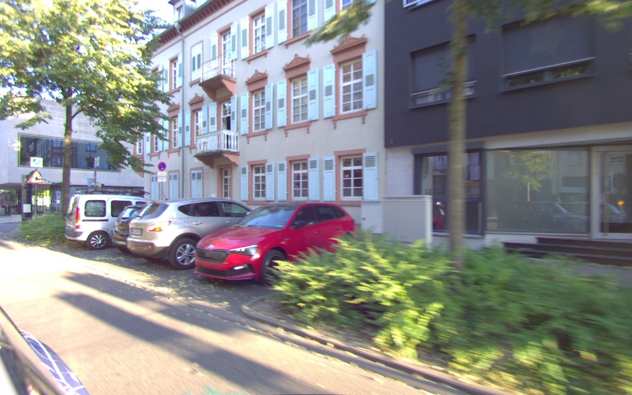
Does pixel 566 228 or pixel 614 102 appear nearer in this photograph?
pixel 614 102

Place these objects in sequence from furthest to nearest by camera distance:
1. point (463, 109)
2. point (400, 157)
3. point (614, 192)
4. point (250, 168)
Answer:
point (250, 168) → point (400, 157) → point (614, 192) → point (463, 109)

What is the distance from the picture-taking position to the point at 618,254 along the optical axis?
7.37m

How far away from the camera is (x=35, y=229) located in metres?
12.9

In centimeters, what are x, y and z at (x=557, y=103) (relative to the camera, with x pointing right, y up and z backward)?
(586, 216, -782)

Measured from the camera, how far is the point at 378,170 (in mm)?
10996

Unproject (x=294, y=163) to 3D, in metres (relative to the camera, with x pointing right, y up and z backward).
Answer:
(-0.68, 1.35, -13.68)

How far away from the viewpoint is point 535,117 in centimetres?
810

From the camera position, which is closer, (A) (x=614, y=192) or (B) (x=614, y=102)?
(B) (x=614, y=102)

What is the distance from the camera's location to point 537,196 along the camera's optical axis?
8.64m

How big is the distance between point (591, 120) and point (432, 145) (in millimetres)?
3662

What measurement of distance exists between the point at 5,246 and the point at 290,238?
12.1 m

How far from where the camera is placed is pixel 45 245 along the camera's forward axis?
443 inches

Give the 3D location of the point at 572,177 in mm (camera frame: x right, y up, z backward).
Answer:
(6993, 498, -8783)

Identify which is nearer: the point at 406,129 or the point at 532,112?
the point at 532,112

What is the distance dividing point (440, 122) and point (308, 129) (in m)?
5.19

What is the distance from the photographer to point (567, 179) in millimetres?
9680

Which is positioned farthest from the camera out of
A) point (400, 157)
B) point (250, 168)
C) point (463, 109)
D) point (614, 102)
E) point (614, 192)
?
point (250, 168)

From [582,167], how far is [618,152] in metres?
0.76

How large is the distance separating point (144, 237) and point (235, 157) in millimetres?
8846

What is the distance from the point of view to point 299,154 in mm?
13247

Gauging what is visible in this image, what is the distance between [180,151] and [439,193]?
14.3 meters

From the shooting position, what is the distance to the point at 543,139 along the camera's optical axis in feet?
26.7
